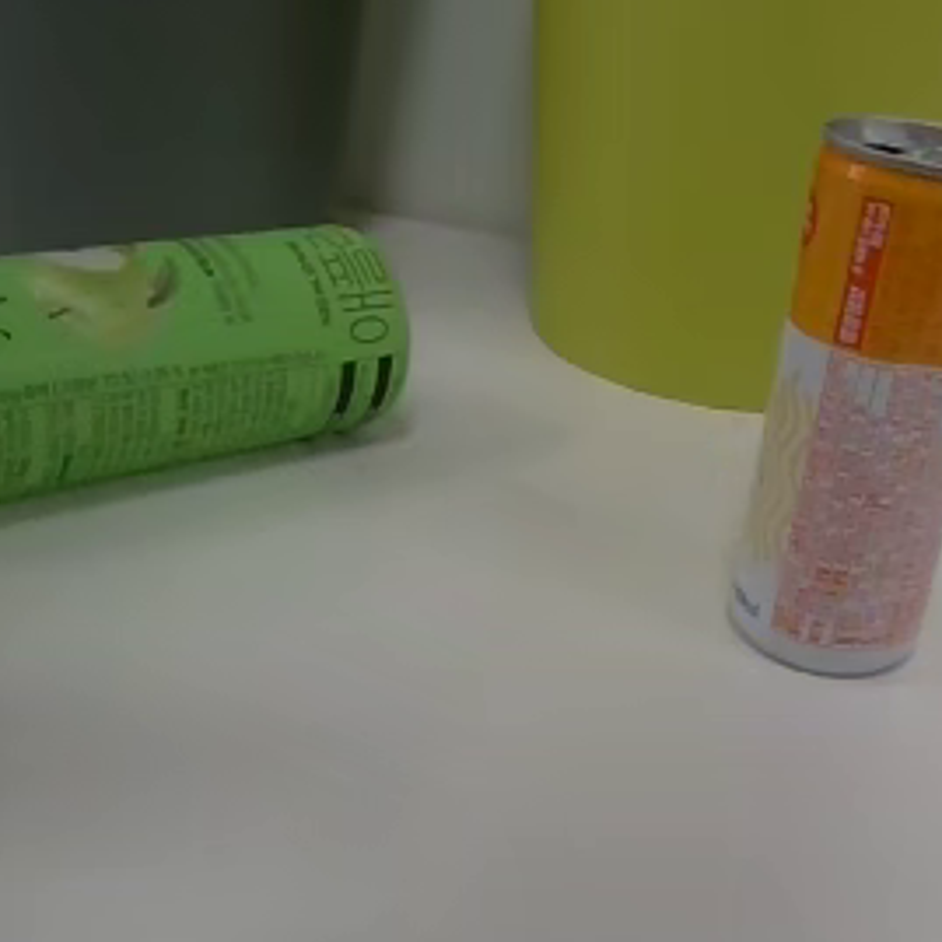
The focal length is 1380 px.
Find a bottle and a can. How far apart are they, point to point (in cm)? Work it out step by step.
Bottle: pixel (106, 369), depth ~ 36.5 cm
Can: pixel (877, 404), depth ~ 32.2 cm
Gap across the image ~ 19.8 cm
Depth gap = 36.5 - 32.2 = 4.3 cm
Straight-line distance = sqrt(gap across the image**2 + depth gap**2) = sqrt(19.8**2 + 4.3**2) = 20.3 cm
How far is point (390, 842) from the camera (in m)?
0.284
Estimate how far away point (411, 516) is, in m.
0.408
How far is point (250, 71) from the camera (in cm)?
51.5
